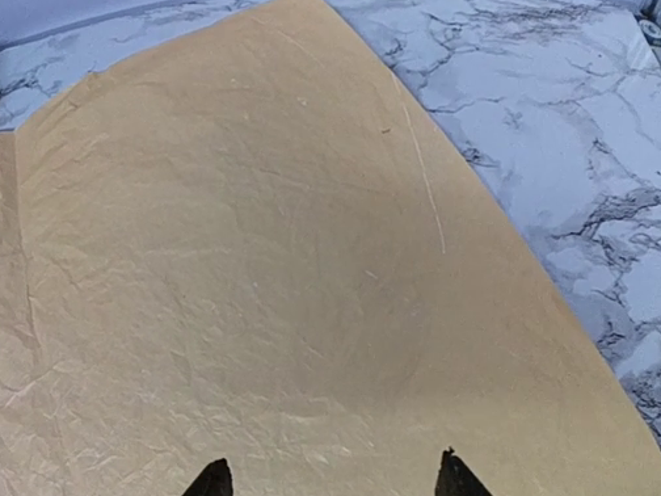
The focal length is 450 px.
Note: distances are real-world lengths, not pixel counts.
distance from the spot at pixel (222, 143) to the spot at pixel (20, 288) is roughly sixteen centimetres
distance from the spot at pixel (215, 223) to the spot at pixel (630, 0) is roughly forty-three centimetres
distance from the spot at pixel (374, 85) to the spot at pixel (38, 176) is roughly twenty-four centimetres
